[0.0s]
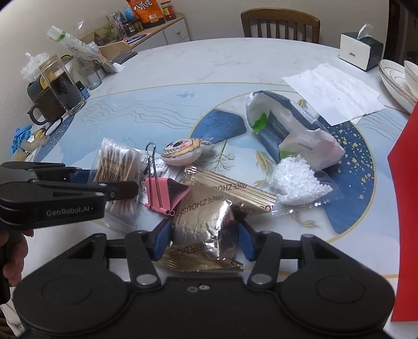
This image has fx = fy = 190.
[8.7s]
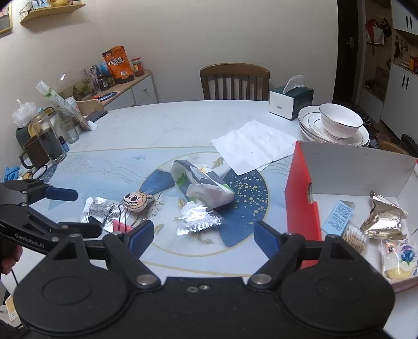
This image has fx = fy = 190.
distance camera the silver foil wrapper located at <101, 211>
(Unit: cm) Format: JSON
{"estimate_cm": 31.9}
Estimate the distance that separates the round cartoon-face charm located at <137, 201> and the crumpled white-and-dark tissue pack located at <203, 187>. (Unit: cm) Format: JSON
{"estimate_cm": 11.9}
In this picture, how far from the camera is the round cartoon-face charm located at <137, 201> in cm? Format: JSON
{"estimate_cm": 31.1}
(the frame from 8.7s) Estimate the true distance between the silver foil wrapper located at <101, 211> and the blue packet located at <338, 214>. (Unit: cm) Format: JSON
{"estimate_cm": 40.0}
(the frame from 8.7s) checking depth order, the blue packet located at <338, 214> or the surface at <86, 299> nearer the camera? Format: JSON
{"estimate": "surface at <86, 299>"}
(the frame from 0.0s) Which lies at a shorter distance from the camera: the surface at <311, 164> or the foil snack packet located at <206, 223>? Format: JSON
{"estimate": "foil snack packet located at <206, 223>"}
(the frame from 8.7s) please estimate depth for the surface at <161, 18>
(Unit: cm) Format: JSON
{"estimate_cm": 91.6}
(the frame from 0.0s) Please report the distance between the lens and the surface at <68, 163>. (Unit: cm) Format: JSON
{"estimate_cm": 29.7}
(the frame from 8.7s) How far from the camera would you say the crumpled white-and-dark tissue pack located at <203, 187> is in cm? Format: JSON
{"estimate_cm": 27.4}
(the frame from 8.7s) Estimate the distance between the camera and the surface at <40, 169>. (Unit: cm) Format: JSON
{"estimate_cm": 50.6}
